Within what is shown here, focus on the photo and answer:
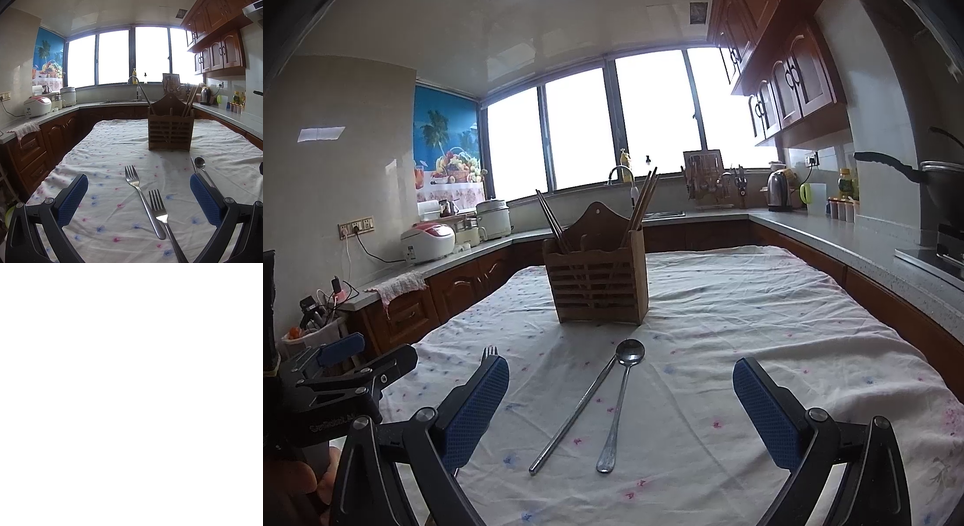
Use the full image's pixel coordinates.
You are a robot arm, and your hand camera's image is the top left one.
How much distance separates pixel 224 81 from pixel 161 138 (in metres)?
1.662

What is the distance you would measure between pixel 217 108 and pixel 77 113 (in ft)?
5.500

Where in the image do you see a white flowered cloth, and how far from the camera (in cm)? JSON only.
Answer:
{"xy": [107, 153], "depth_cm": 39.4}

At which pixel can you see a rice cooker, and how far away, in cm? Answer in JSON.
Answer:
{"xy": [37, 106], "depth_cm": 97.9}

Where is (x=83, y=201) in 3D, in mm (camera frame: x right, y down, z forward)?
(-98, 137, 204)

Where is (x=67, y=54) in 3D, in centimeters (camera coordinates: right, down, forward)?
(-127.1, -151.9, 187.1)

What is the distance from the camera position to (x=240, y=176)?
0.715ft

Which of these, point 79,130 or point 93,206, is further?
point 79,130

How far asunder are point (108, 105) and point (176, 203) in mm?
1366

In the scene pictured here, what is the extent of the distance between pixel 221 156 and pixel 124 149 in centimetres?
33.5

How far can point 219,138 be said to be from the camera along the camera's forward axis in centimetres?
46.7

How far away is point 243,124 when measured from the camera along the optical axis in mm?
515

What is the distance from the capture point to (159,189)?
235mm

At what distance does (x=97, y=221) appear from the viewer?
0.538 feet

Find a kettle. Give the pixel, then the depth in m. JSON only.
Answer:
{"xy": [206, 96], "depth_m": 1.329}

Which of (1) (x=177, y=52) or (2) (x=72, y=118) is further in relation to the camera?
(1) (x=177, y=52)

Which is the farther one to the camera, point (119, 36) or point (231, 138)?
point (119, 36)

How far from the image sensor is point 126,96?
1.963 metres

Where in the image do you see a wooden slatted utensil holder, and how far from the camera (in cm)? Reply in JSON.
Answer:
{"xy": [170, 131], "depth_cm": 38.0}

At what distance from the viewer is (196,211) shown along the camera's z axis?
0.166 meters

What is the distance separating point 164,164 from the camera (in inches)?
12.56
